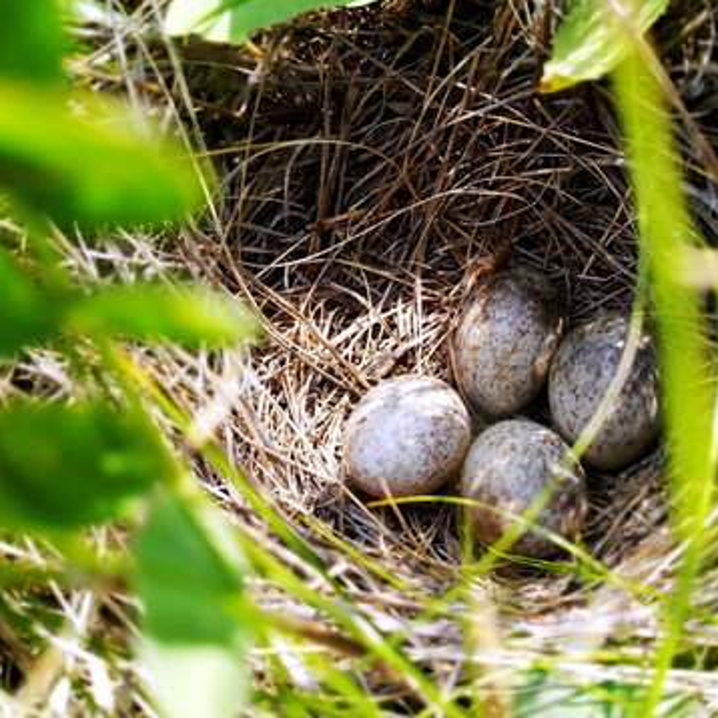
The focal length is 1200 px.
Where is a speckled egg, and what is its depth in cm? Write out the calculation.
Position in the image: (590, 388)
Endpoints: (592, 319), (618, 466)
Size in pixels = √((618 - 592)² + (466 - 319)²) = 149 px
Real size ≈ 1.9 cm
Distance = focal length × real size / size in pixels = 1200 × 1.9 / 149 = 15.3 cm
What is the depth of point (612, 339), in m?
0.154
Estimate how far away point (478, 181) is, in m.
0.166
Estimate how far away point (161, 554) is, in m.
0.088
